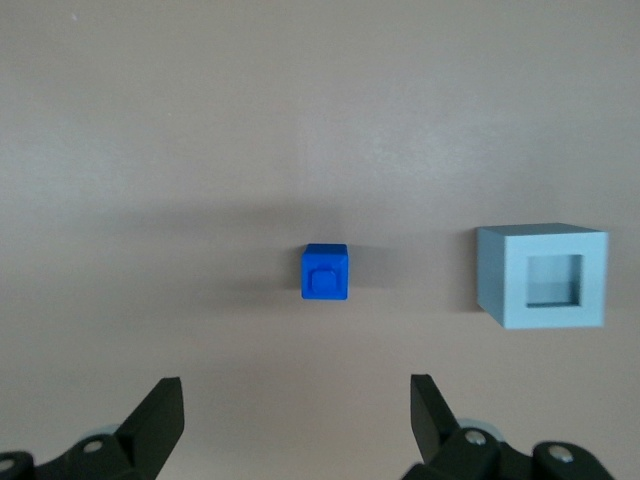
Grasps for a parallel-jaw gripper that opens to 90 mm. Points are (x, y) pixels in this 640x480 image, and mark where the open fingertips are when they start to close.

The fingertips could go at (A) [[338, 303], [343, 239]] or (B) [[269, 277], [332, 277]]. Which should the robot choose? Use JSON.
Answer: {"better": "A", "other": "finger_hits_object"}

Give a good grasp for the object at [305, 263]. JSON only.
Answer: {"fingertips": [[294, 271], [358, 272]]}

